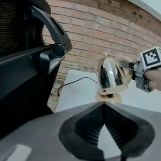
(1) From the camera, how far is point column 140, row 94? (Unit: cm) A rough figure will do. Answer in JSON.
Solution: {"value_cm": 49}
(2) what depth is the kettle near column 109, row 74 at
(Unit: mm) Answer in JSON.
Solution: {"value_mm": 347}
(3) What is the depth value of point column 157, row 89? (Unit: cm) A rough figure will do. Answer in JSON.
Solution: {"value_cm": 20}
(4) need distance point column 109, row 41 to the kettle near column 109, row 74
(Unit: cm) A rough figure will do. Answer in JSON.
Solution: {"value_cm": 39}
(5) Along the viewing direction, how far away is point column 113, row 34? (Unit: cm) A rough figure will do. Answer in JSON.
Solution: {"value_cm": 53}
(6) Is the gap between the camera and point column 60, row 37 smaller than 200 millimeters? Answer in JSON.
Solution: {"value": true}
